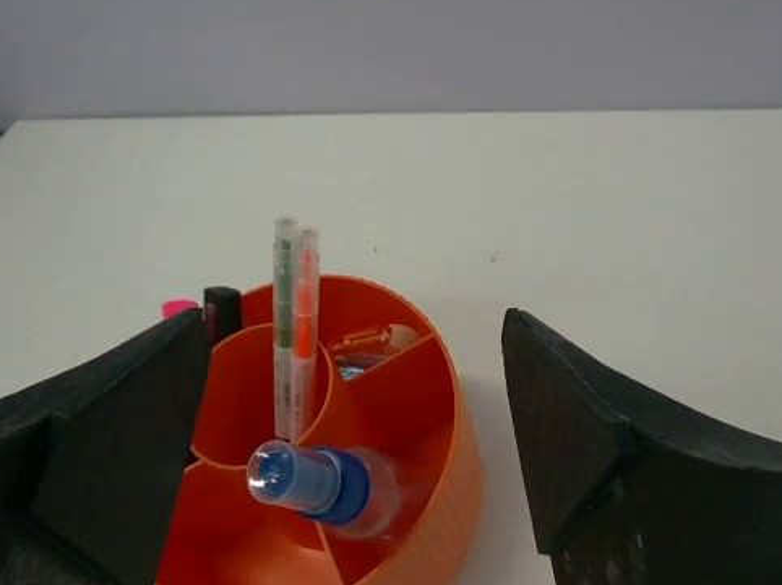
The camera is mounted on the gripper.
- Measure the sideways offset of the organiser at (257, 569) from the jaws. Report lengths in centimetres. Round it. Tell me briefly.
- Probably 5 centimetres left.
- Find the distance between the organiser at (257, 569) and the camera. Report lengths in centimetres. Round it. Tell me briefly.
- 29 centimetres.
